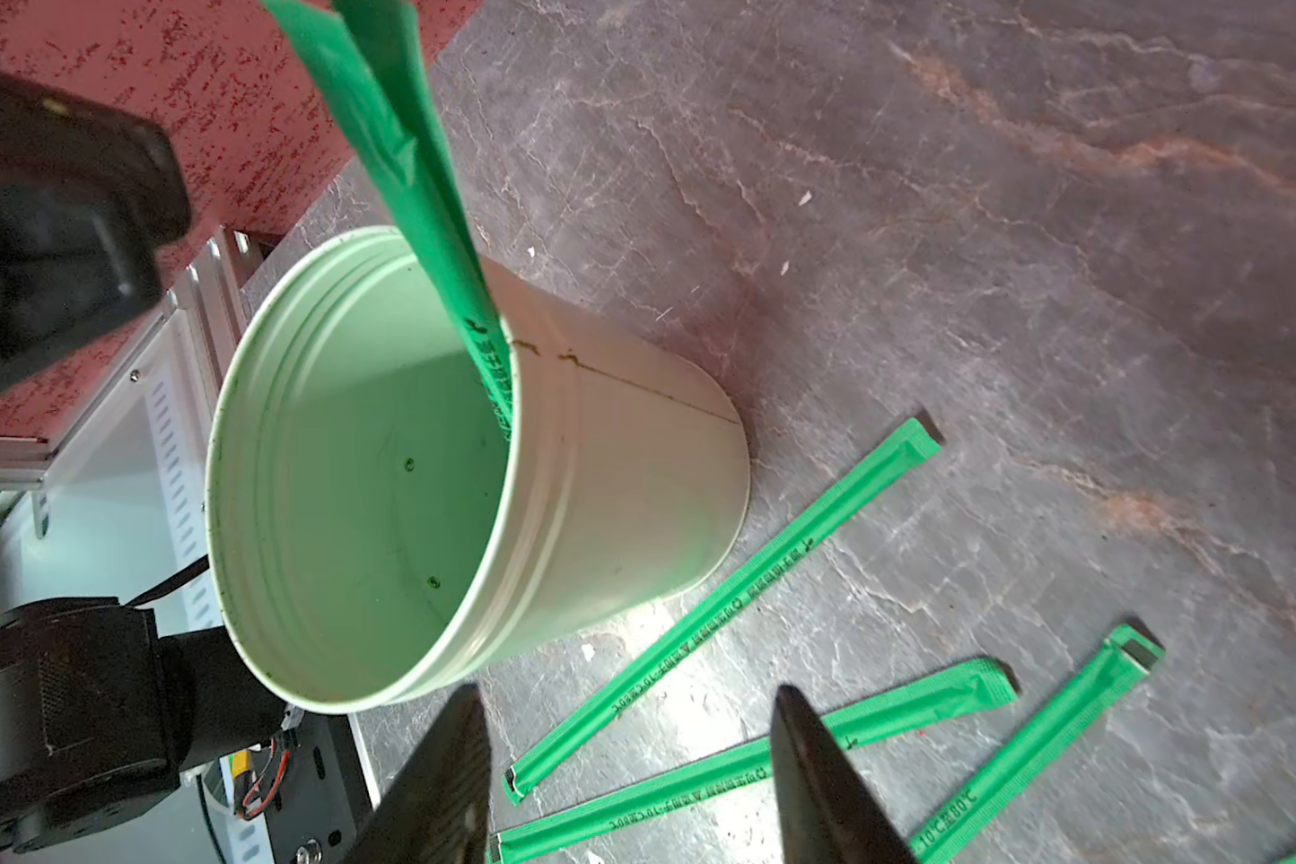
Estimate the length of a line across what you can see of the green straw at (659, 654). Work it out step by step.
Physical span ≈ 23.8 cm
Edge pixels: (505, 785), (926, 431)
Span in pixels = √((926 - 505)² + (785 - 431)²) = 550 px
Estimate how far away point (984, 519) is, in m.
0.21
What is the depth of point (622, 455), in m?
0.15
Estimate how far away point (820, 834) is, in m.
0.07
